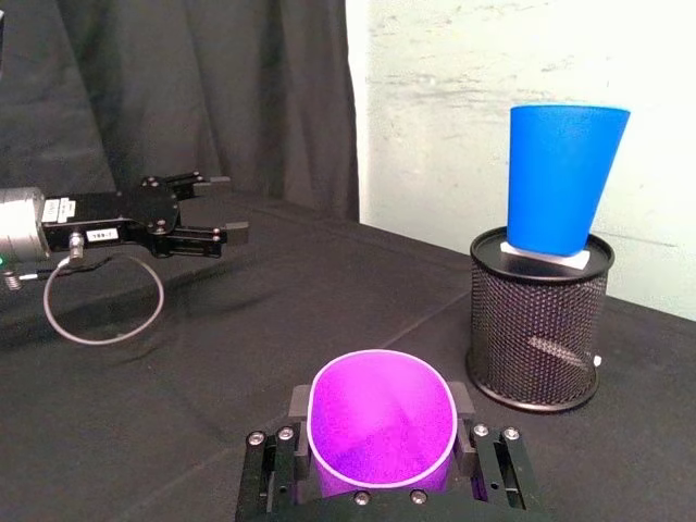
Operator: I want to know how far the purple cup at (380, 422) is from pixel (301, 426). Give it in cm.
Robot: 3.9 cm.
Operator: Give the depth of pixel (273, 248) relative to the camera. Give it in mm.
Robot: 572 mm.
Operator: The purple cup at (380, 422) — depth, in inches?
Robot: 6.7 in.
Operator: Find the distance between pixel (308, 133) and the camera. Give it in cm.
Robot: 91.3 cm.
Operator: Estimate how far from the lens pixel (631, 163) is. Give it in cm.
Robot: 61.0 cm.
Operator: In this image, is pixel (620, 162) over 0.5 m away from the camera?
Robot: Yes.
